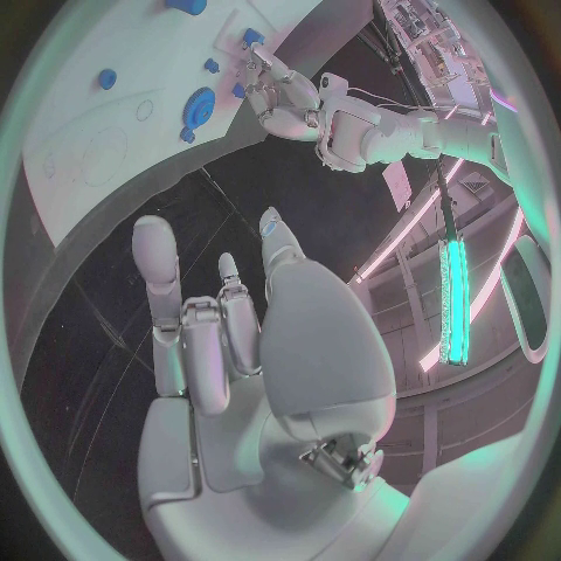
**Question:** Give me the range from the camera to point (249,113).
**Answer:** 35.6 centimeters.

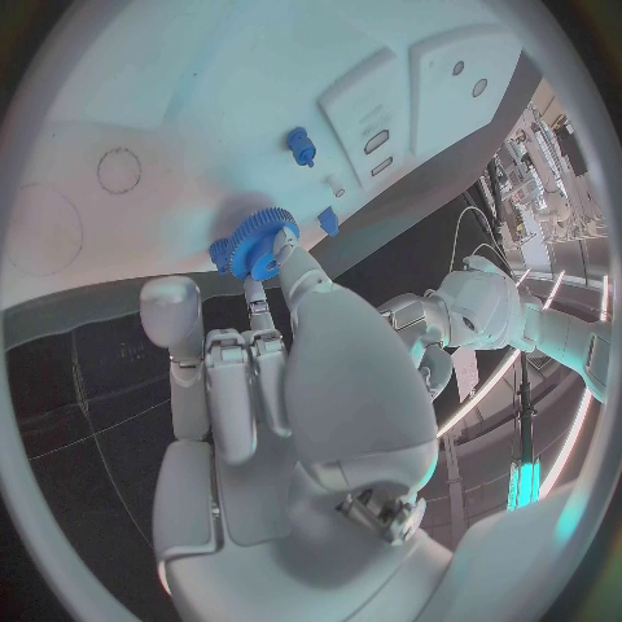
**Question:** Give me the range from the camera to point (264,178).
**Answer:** 11.2 centimeters.

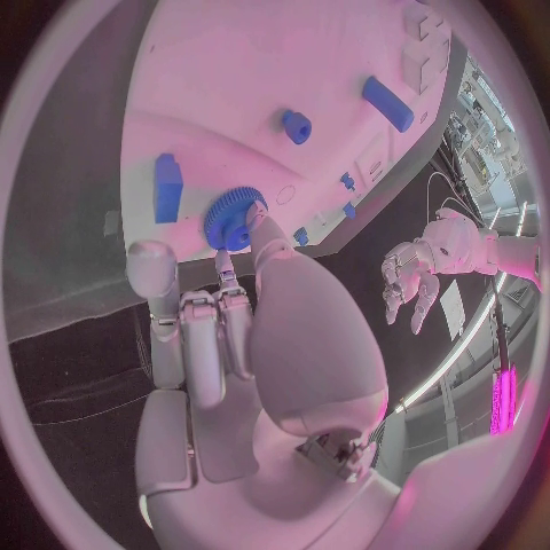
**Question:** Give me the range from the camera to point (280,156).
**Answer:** 10.0 centimeters.

